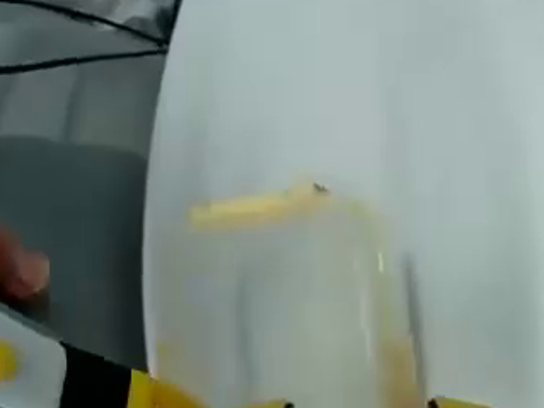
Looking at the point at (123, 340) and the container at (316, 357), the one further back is the point at (123, 340).
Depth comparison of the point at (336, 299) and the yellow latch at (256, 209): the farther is the yellow latch at (256, 209).
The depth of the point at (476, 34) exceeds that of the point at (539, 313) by 48 millimeters.
